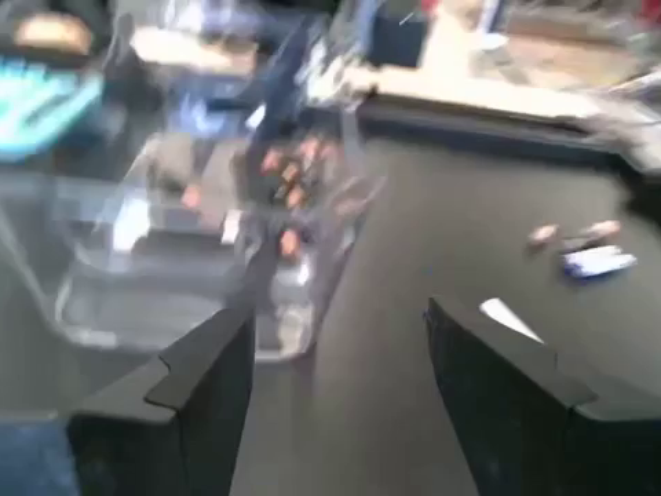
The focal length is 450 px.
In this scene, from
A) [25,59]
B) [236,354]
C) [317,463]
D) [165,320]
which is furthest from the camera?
[25,59]

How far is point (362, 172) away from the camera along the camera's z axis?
0.400m

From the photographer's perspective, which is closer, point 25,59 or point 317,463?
point 317,463

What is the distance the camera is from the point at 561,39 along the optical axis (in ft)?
11.695

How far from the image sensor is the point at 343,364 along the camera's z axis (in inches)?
9.64

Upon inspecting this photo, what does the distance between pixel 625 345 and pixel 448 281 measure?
0.115 m

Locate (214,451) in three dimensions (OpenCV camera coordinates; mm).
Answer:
(-19, 33, 72)

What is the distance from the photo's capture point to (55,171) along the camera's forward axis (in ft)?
1.079

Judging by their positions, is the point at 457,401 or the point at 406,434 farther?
the point at 406,434

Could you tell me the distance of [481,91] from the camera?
556 mm

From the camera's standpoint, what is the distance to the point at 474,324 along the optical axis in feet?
0.284

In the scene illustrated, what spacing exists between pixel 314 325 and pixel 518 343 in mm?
190

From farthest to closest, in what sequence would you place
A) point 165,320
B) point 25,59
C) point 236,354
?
1. point 25,59
2. point 165,320
3. point 236,354

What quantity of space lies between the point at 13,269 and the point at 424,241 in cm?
27.6

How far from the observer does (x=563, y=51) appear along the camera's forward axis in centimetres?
351.8

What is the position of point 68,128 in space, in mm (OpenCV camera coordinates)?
(-222, -101, 358)

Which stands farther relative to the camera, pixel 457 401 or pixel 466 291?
pixel 466 291

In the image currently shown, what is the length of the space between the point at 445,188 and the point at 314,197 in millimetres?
125

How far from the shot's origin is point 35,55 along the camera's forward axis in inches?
17.55

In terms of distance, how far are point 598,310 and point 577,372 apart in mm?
285

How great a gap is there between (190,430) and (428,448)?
18.4 centimetres

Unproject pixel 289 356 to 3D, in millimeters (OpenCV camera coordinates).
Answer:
(-23, 59, 243)

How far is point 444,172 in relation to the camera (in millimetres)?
423
